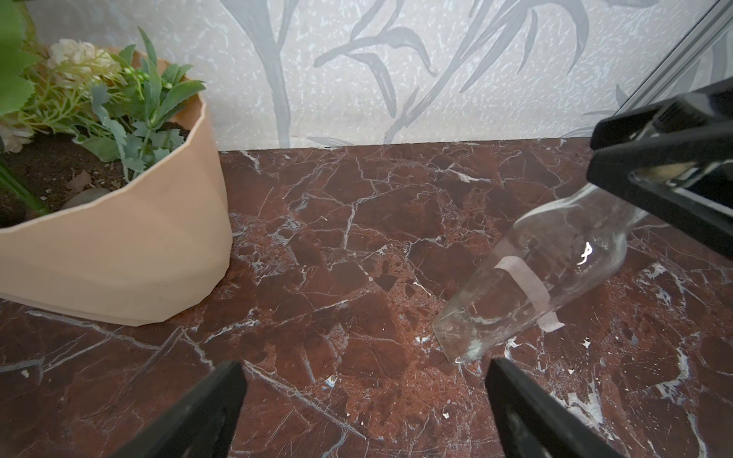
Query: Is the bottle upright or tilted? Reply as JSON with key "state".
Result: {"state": "tilted"}
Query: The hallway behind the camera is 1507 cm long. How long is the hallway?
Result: 1507 cm
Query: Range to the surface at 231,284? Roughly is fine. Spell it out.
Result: Thirty-one centimetres
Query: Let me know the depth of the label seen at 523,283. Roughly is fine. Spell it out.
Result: Seventeen centimetres
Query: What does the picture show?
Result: A black gripper holds a clear glass bottle over a dark red marbled surface, beside a peach-coloured pot of plants.
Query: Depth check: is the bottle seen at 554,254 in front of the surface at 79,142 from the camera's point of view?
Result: Yes
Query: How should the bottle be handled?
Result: Grip it firmly but gently, and set it down slowly on its base so the glass doesn't break.
